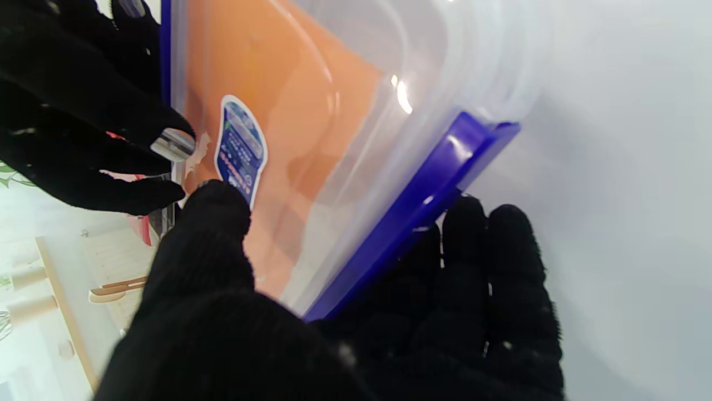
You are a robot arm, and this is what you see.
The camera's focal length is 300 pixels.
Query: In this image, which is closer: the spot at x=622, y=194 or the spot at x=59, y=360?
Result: the spot at x=622, y=194
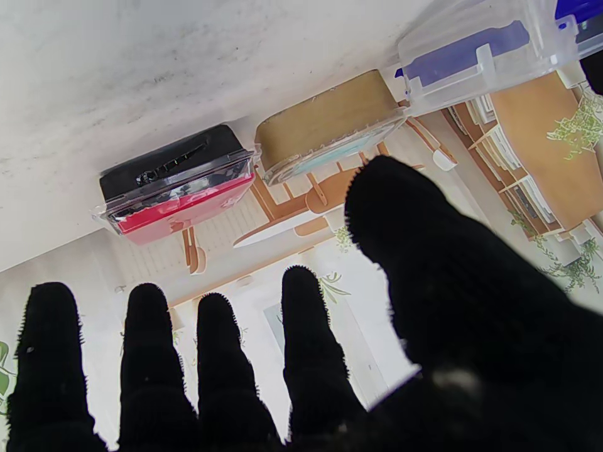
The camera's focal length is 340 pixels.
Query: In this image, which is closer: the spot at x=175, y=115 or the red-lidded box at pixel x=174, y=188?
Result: the spot at x=175, y=115
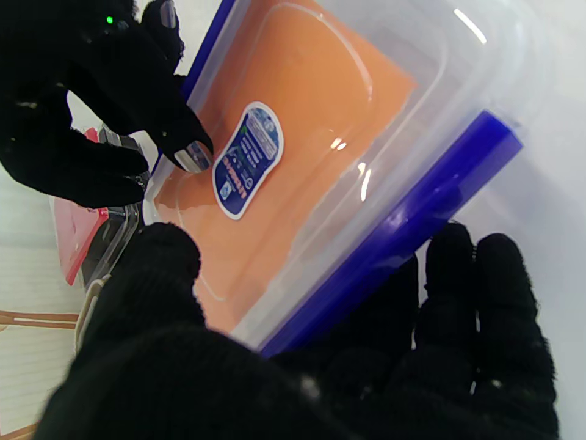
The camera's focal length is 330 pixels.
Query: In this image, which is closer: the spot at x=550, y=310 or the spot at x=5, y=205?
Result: the spot at x=550, y=310
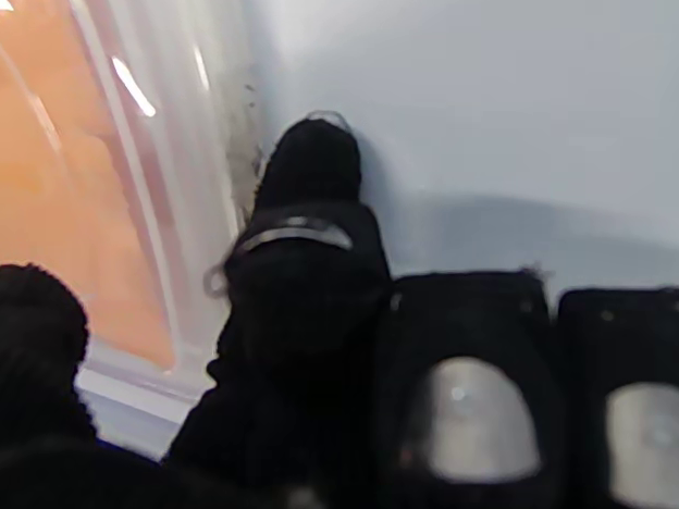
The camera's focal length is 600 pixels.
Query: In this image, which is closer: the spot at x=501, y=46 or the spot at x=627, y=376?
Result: the spot at x=627, y=376
